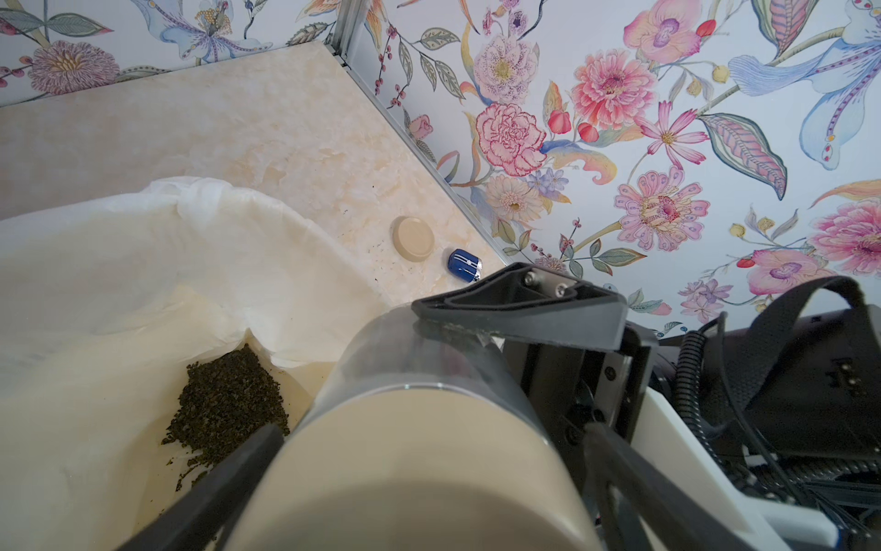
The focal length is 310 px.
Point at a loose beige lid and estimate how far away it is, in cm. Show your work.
Location: (414, 237)
Edge pixels: (412, 216), (412, 261)
Size in pixels = 261 - 216 = 45 px
Real size ~ 8.6 cm
Depth = focal length * real size / size in pixels = 310 * 8.6 / 45 = 59.2 cm
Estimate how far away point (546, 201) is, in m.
0.663
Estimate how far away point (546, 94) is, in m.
0.553
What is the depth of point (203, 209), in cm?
18.0
